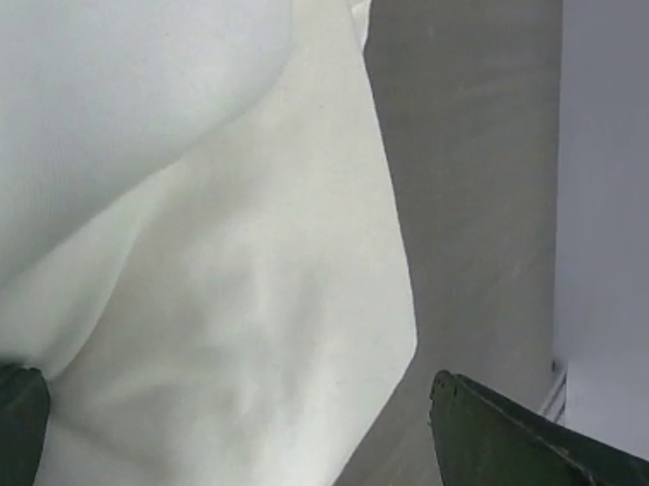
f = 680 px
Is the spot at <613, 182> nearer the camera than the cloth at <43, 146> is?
No
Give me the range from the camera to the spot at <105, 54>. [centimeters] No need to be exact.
13
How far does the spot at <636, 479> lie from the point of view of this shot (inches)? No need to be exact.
3
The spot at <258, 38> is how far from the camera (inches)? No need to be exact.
6
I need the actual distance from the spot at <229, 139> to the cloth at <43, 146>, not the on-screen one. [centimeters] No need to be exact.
7
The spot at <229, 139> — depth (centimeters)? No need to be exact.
19
